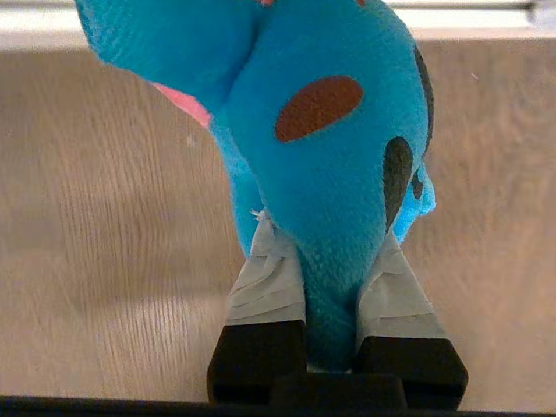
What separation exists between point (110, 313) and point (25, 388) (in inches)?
5.93

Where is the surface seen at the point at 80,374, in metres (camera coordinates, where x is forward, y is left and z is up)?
(0.526, 0.275, -0.231)

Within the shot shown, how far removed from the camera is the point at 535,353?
804mm

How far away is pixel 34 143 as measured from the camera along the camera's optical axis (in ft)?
1.38

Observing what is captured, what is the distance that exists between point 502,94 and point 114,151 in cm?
57.5

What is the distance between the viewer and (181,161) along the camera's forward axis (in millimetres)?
476

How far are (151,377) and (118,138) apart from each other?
352 mm

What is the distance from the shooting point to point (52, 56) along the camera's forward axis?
39.8 centimetres

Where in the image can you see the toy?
(318, 144)

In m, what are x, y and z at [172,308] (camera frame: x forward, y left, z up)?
(0.539, 0.150, -0.142)

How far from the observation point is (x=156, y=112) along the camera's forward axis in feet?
1.47

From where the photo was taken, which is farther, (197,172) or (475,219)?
(475,219)

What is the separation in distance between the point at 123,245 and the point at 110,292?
0.07m

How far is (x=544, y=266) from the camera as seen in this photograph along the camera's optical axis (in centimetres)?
74.5

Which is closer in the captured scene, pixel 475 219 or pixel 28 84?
pixel 28 84

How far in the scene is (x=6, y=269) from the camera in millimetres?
453

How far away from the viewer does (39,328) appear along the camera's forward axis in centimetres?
48.8
